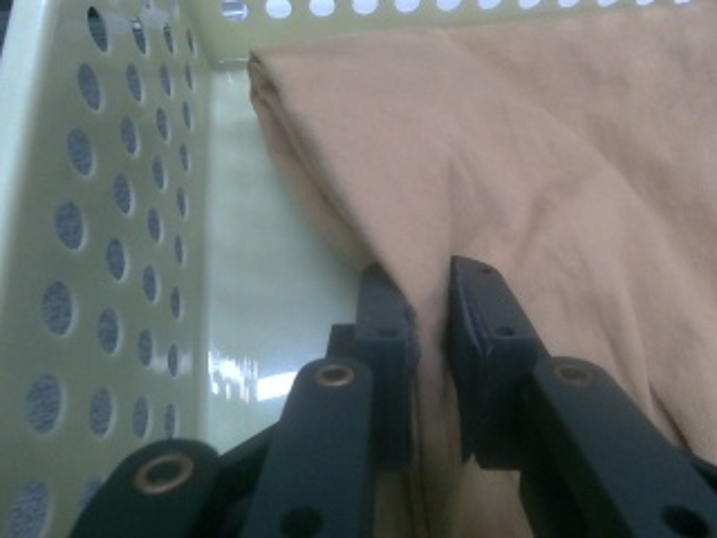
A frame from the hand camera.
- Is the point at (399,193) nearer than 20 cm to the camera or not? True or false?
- true
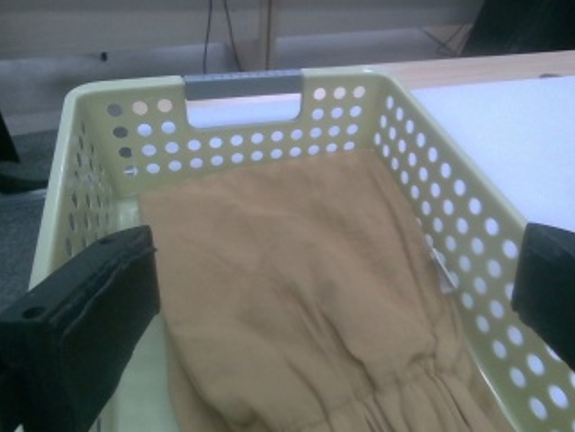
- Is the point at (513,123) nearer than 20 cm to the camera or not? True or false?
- false
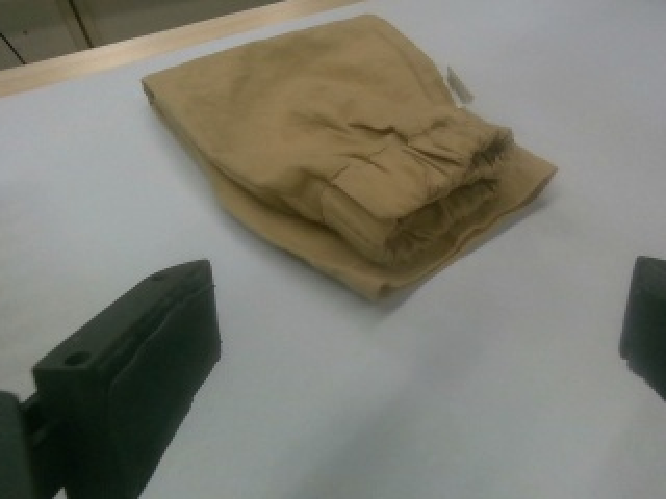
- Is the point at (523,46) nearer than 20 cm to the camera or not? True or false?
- false
